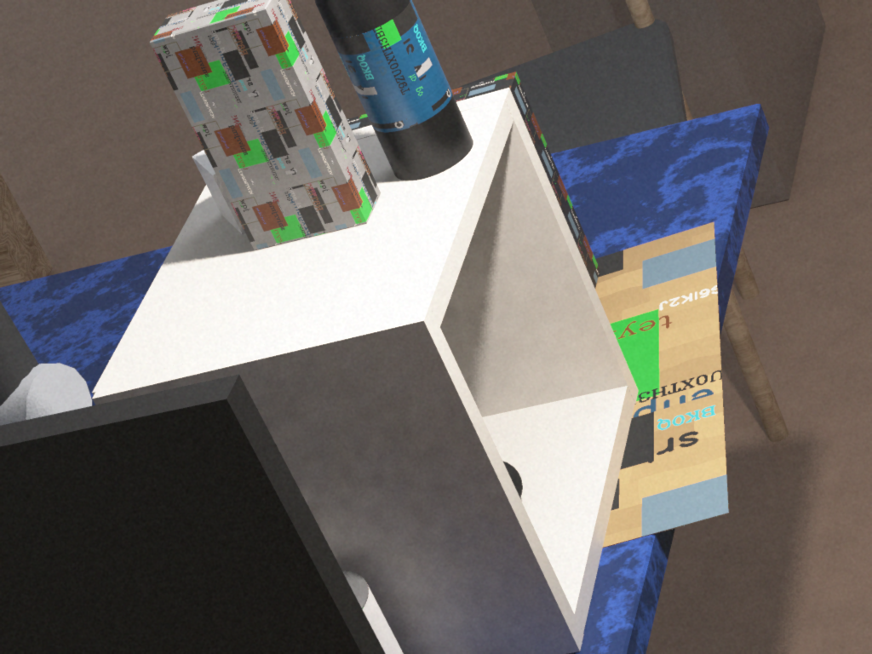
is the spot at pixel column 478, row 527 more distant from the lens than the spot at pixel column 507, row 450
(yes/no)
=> no
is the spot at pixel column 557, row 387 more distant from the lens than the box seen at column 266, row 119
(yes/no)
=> yes
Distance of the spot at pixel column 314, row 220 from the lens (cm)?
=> 159 cm
